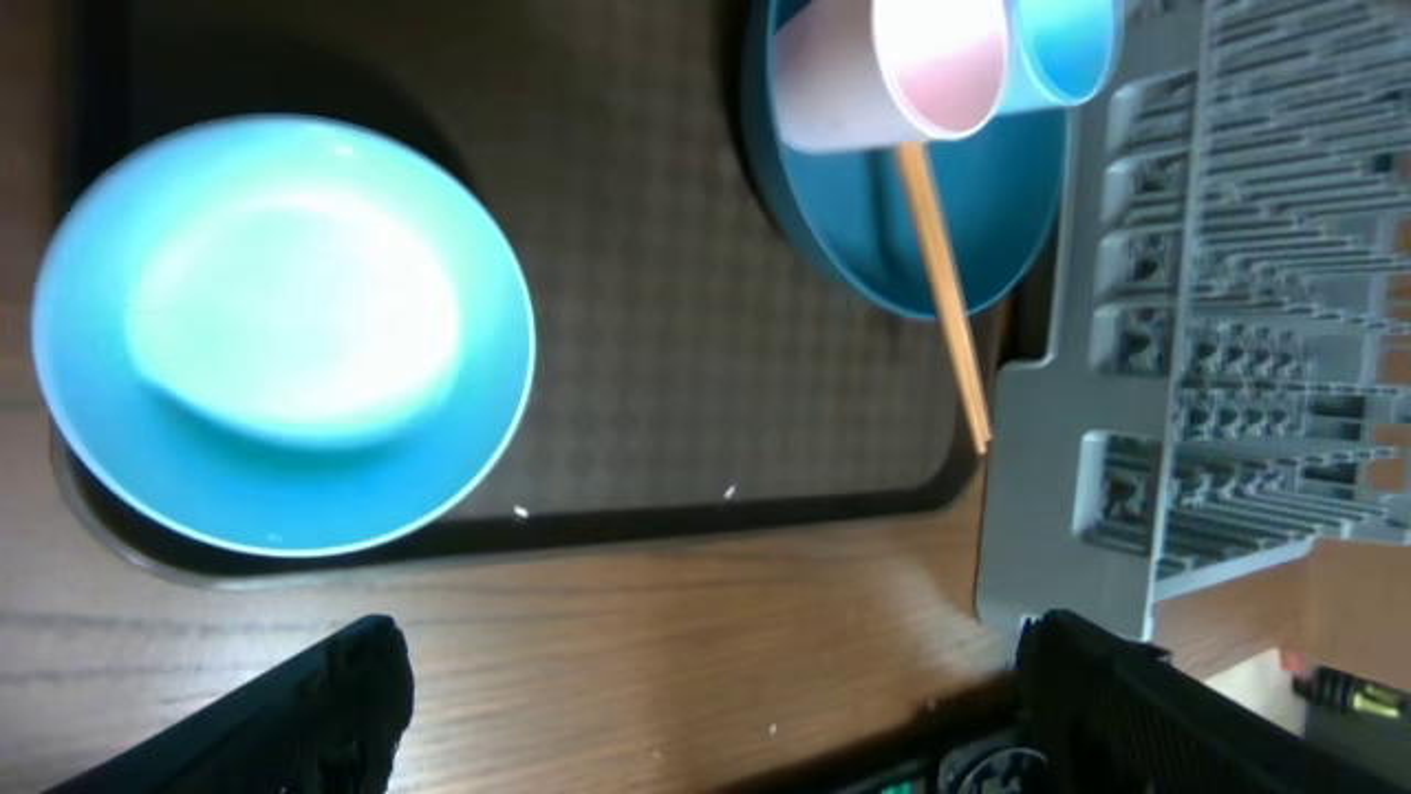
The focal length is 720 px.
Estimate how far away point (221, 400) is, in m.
0.219
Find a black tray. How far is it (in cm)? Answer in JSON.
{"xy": [248, 69], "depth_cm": 21.8}
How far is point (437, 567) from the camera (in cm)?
26.2
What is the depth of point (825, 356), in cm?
35.9
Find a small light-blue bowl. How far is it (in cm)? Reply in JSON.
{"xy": [272, 488], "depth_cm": 21.5}
